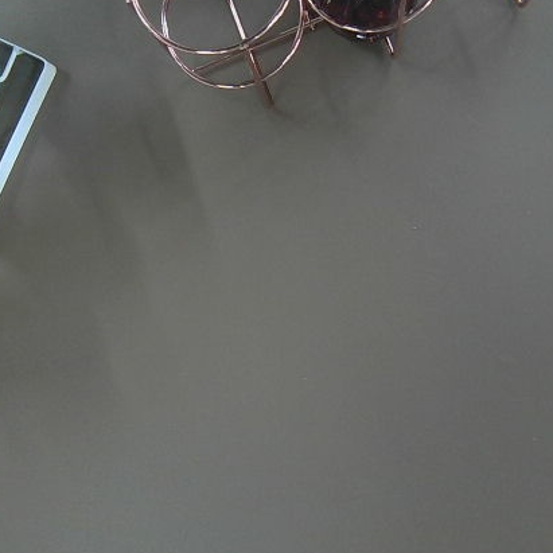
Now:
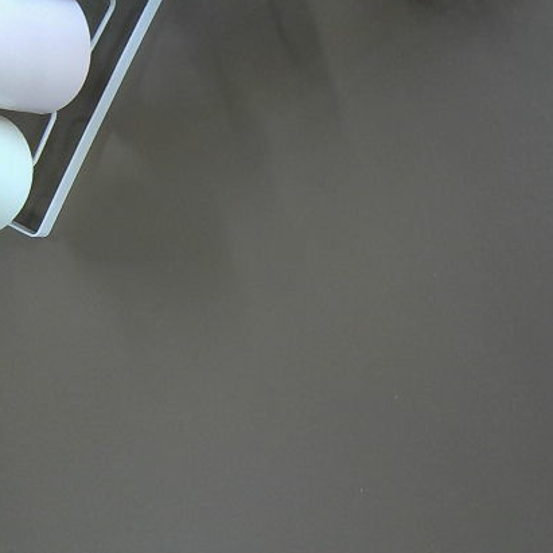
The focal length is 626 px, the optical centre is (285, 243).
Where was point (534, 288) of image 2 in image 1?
[399, 390]
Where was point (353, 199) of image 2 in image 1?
[223, 308]
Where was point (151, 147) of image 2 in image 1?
[28, 261]
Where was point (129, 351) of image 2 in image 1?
[13, 464]
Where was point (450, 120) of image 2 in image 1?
[312, 228]
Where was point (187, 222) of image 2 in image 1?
[65, 334]
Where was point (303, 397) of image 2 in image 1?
[182, 505]
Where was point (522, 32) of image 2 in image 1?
[377, 142]
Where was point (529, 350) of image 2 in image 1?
[396, 451]
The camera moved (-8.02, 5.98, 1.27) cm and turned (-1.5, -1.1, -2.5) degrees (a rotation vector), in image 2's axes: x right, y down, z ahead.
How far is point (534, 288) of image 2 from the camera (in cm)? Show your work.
Match in image 1: (399, 390)
Lens distortion: small
Corrected for the turn = (399, 390) rotated by (1.5, 1.1, 2.5) degrees = (405, 378)
Shift in x = 405 - 534 = -129 px
Pixels from centre = 405 - 285 = 120 px
Depth = (focal length * move right - pixels from centre * move ahead) / shift = (626 * (-8.02) - 120 * 1.27) / (-129) = (-5020.52 - 152.4) / (-129) = -5172.92 / (-129) = 40.1 cm
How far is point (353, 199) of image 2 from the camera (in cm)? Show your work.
Match in image 1: (223, 308)
Lens distortion: small
Corrected for the turn = (223, 308) rotated by (1.5, 1.1, 2.5) degrees = (233, 289)
Shift in x = 233 - 353 = -120 px
Pixels from centre = 233 - 285 = -52 px
Depth = (focal length * move right - pixels from centre * move ahead) / shift = (626 * (-8.02) - (-52) * 1.27) / (-120) = (-5020.52 - (-66.04)) / (-120) = -4954.48 / (-120) = 41.3 cm
